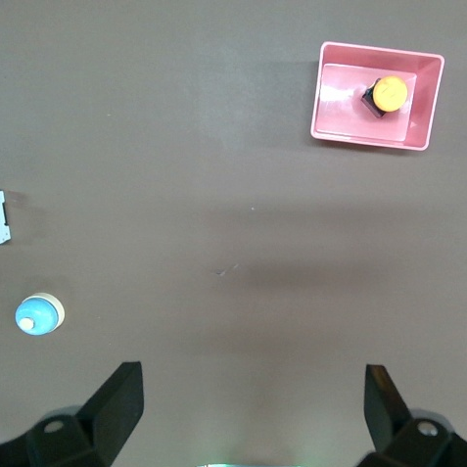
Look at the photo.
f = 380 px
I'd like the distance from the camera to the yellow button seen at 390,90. It's roughly 43.4 centimetres from the lens.
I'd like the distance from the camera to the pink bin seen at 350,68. It's roughly 50.2 centimetres from the lens.
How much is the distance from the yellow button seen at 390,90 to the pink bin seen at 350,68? ~9.4 centimetres
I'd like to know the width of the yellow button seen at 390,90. I'd estimate 3.9 centimetres.
